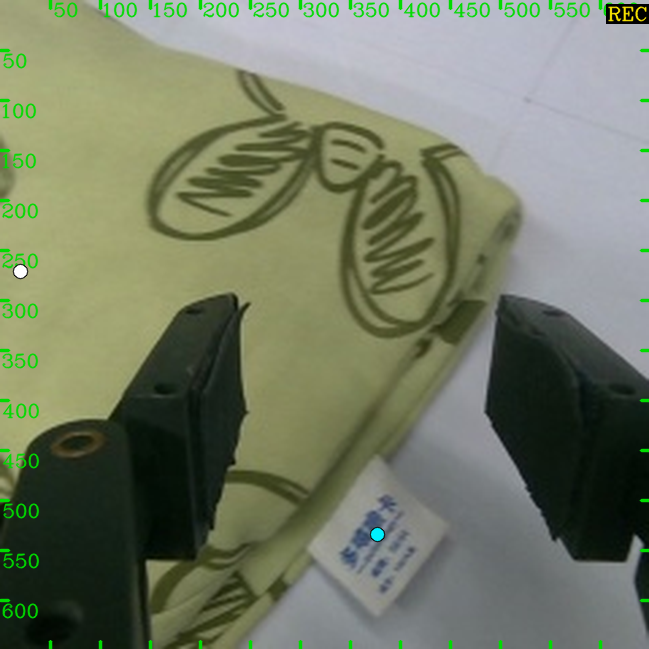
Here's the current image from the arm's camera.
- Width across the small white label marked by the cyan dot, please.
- 0.9 inches.
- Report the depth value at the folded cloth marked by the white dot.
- 5.8 inches.
